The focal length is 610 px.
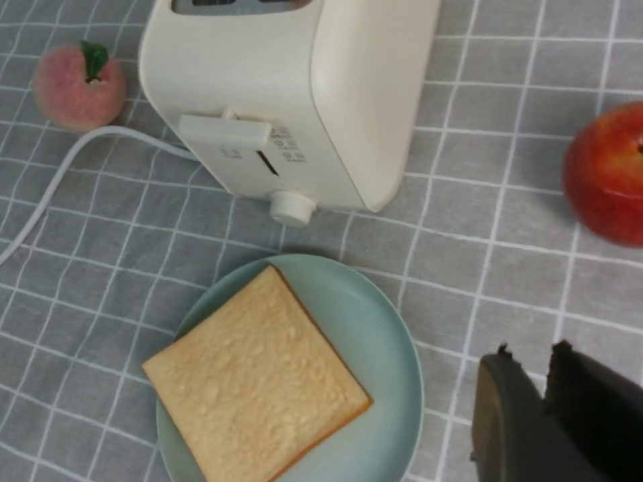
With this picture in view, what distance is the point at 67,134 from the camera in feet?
1.927

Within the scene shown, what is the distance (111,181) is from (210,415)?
0.889ft

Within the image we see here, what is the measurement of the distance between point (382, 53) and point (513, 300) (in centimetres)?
17.5

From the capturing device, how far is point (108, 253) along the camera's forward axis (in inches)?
20.30

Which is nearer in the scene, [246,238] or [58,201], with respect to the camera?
[246,238]

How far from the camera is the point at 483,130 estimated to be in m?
0.444

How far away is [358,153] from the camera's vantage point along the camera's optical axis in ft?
1.156

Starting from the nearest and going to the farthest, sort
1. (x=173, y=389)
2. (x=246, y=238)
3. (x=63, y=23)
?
(x=173, y=389), (x=246, y=238), (x=63, y=23)

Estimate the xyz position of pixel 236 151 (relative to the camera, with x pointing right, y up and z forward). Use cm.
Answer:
(-5.3, 5.6, 37.6)

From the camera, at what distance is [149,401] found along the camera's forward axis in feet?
1.487

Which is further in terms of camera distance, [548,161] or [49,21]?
[49,21]

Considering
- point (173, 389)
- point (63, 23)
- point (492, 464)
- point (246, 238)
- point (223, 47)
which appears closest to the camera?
point (492, 464)

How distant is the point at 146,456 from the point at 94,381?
0.077m

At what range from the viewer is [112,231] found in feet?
1.713

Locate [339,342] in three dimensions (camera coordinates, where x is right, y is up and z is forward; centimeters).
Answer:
(1.2, -7.0, 41.7)

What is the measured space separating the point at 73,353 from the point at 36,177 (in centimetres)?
19.3

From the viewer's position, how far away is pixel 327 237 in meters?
0.449

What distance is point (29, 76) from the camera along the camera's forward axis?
0.640m

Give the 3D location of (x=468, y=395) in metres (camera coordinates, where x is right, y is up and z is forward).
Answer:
(0.091, -0.096, 0.380)

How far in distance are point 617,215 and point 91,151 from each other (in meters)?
0.444

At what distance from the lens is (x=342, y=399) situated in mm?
362

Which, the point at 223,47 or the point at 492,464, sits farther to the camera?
the point at 223,47

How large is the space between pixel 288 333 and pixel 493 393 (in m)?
0.281
